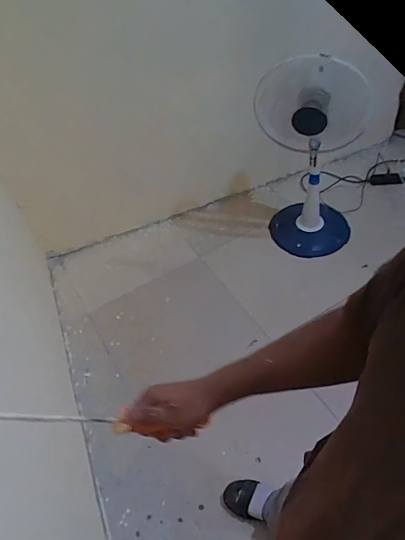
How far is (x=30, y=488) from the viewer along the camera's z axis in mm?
1401

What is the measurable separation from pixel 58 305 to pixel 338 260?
1276mm

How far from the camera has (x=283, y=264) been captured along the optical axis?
6.432 feet

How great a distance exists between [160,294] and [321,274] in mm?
736

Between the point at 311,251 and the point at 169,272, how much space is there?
676mm

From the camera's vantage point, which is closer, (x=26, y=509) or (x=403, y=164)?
(x=26, y=509)

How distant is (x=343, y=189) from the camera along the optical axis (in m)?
2.16

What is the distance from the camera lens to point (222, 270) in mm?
2027

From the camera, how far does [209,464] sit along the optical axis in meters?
1.47

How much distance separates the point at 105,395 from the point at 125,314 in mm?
373

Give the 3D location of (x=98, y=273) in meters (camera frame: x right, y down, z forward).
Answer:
(-0.505, 0.017, 2.103)

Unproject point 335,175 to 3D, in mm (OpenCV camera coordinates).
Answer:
(669, -475, 2171)

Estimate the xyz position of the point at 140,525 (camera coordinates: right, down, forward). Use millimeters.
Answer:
(-200, 822, 1390)

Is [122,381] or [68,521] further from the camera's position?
[122,381]

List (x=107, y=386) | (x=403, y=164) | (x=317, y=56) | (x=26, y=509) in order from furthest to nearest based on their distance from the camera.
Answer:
1. (x=403, y=164)
2. (x=107, y=386)
3. (x=26, y=509)
4. (x=317, y=56)

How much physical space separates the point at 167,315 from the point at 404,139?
1460mm

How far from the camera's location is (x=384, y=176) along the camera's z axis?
82.32 inches

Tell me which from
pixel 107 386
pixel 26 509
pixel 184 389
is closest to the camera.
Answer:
pixel 184 389

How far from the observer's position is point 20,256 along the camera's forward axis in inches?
74.12

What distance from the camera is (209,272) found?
6.694ft

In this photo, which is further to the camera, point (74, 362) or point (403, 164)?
point (403, 164)

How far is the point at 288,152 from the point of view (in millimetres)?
1758

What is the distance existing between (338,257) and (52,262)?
4.392 feet
